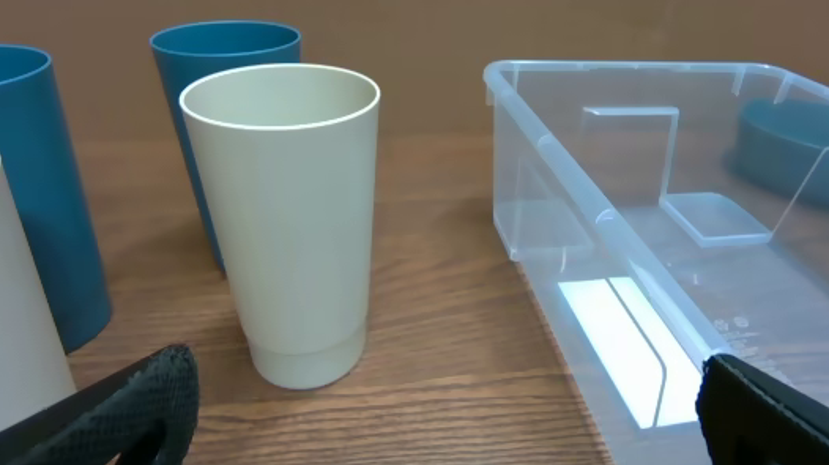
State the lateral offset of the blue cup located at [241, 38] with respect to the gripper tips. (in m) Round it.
0.14 m left

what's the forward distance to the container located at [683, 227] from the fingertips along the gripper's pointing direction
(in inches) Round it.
around 13 in

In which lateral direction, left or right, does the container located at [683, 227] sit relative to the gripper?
right

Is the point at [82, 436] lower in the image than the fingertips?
yes

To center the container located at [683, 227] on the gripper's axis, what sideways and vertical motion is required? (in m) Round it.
0.21 m right, then 0.16 m down

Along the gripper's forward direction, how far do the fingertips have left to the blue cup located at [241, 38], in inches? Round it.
around 11 in

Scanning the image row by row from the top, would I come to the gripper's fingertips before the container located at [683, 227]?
no

